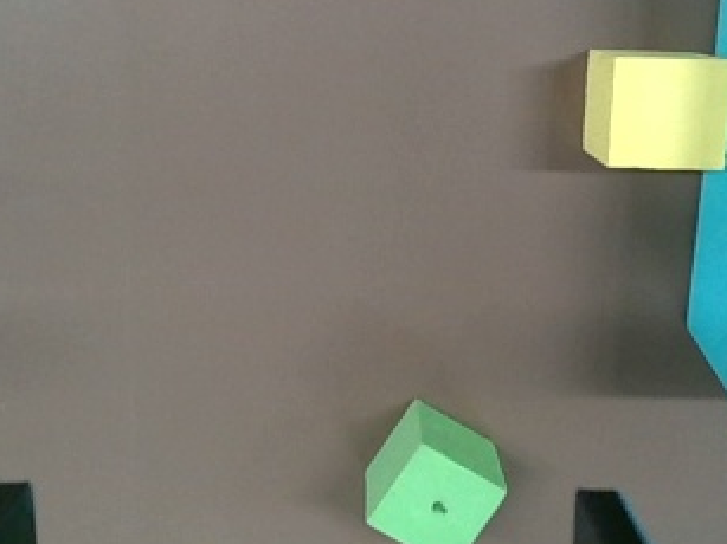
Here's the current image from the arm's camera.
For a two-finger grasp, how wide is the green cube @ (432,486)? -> About 8.0 centimeters, judging by the image.
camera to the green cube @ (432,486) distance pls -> That's 53.1 centimeters.
